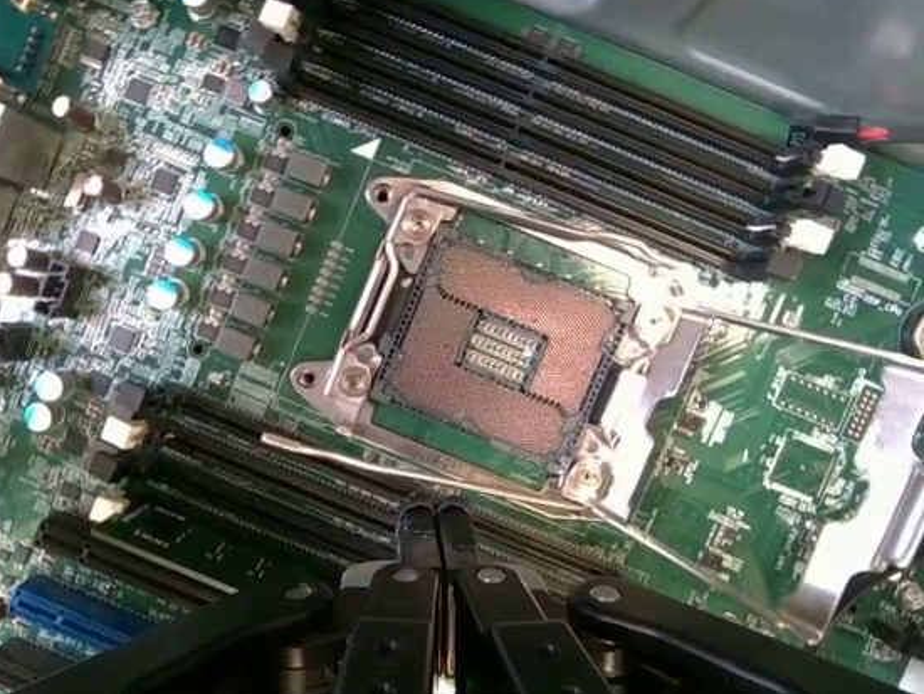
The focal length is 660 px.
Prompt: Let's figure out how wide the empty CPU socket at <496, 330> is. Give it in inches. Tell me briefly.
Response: About 2.3 in.

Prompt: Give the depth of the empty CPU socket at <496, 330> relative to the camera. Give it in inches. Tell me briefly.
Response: About 7.3 in from the camera.

